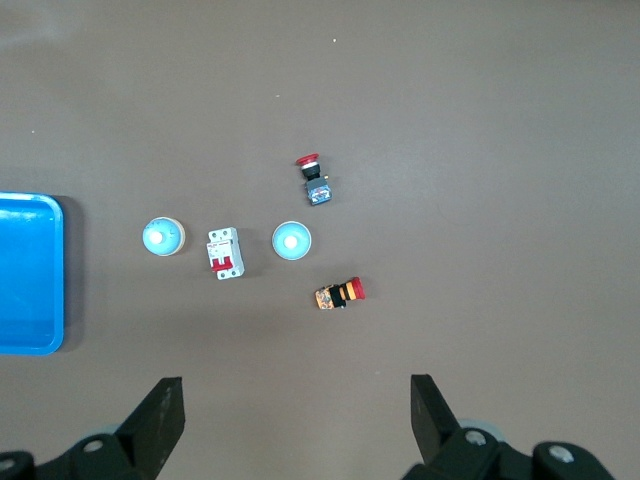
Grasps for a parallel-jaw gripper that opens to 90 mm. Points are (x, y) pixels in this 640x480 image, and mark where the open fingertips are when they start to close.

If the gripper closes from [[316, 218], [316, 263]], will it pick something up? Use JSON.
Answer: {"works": false, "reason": "misses"}

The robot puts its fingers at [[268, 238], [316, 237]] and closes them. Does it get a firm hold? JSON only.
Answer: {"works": true}

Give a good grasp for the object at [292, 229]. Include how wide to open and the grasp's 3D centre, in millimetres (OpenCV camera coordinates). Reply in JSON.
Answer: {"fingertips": [[273, 224], [310, 256]], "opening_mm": 80, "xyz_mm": [-49, -2, 637]}

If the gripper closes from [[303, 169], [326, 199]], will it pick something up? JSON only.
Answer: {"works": false, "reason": "too_narrow"}

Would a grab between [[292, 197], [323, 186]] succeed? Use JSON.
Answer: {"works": false, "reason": "finger_hits_object"}

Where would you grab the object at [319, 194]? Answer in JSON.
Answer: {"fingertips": [[299, 185], [330, 175]]}

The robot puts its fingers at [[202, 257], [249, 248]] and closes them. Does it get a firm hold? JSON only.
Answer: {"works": true}

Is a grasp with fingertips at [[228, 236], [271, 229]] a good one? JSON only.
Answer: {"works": false, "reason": "finger_hits_object"}

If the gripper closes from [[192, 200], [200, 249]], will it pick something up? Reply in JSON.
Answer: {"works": false, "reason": "misses"}

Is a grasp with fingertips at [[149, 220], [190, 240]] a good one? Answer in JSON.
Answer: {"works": true}

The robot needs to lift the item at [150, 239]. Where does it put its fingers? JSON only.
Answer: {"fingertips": [[162, 212], [171, 260]]}

